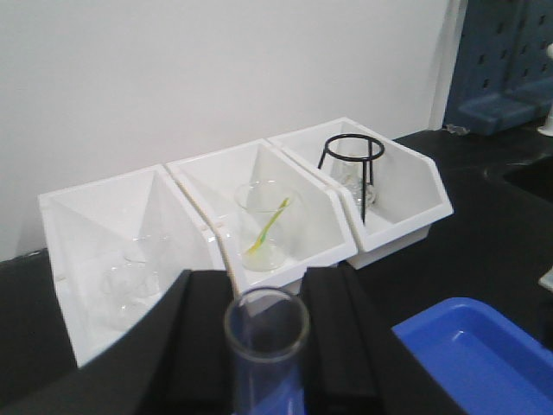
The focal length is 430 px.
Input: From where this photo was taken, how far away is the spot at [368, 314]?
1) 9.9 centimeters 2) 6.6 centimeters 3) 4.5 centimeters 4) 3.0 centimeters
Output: 1)
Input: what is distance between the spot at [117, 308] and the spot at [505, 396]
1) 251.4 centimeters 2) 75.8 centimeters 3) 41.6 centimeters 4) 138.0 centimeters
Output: 3)
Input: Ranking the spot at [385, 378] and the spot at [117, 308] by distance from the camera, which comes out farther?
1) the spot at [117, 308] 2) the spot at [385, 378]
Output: 1)
